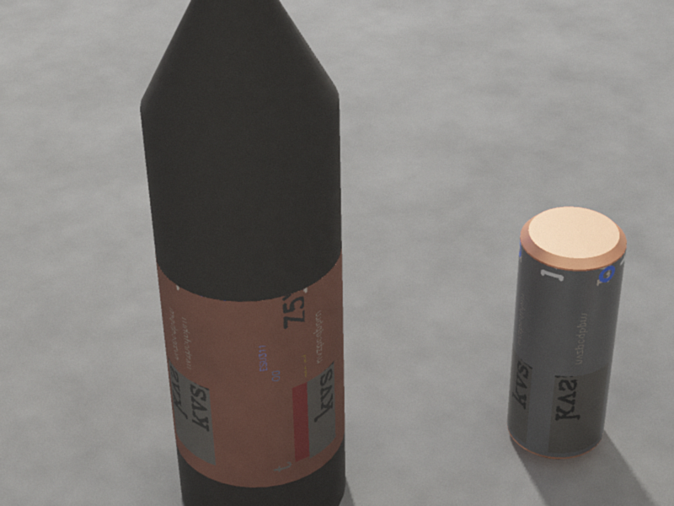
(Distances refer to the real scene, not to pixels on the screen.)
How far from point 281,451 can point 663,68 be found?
57.7cm

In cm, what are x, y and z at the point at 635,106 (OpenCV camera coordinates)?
(22.6, -11.1, 109.1)

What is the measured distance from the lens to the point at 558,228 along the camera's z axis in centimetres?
72.4

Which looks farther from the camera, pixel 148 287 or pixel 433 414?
pixel 148 287

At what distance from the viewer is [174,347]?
684mm

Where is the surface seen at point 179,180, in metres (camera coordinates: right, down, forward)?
(-0.067, -0.031, 0.616)

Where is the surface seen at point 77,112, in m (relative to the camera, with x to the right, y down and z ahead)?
(-0.197, -0.107, 1.096)

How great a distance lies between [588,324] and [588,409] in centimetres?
5.9

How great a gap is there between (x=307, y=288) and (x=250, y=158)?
79mm

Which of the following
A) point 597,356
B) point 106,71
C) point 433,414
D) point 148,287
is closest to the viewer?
point 597,356

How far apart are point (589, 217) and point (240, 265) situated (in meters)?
0.199

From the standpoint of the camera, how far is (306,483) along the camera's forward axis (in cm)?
72.0

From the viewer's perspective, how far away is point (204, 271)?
639 mm

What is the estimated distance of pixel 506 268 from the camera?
92.4cm

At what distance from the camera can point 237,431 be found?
0.690m

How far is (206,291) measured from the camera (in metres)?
0.645

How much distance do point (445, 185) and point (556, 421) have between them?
0.930ft

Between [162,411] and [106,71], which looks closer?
[162,411]

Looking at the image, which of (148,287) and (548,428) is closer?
(548,428)

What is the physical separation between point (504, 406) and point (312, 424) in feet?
0.515

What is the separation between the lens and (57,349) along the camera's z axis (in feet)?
2.835

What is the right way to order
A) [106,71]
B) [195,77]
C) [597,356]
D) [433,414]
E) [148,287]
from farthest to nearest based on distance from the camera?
[106,71]
[148,287]
[433,414]
[597,356]
[195,77]

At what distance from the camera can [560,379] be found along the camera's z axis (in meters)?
0.743
